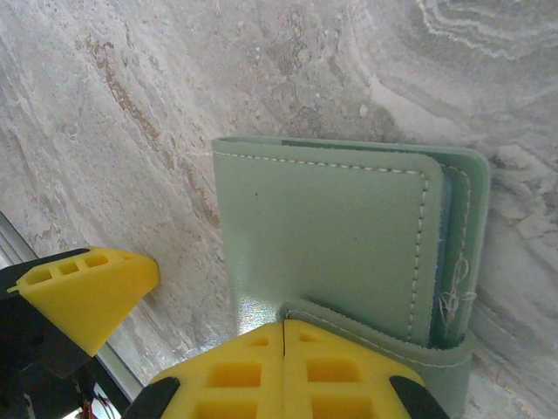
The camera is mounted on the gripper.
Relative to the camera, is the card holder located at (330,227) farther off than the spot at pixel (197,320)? no
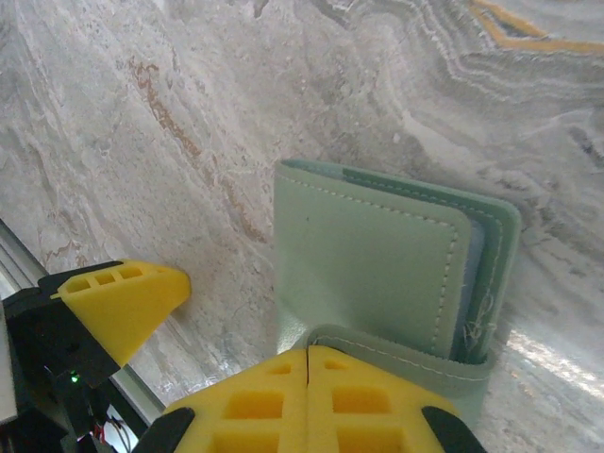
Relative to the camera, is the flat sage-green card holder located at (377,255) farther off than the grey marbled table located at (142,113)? no
